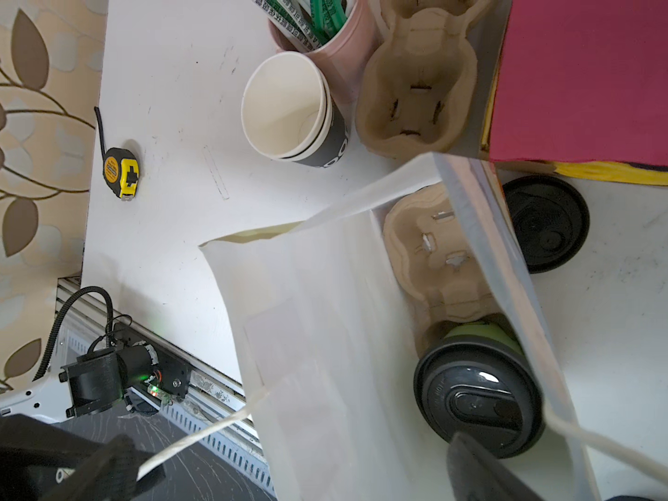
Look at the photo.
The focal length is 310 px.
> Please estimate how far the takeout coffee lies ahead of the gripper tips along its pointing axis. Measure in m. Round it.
0.12 m
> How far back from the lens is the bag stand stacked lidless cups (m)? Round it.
0.30 m
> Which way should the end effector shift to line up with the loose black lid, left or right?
right
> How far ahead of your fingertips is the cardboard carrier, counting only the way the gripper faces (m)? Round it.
0.24 m
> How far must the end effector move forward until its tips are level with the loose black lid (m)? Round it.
0.21 m
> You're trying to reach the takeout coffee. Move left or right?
right
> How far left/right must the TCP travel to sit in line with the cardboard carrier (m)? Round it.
0.15 m right
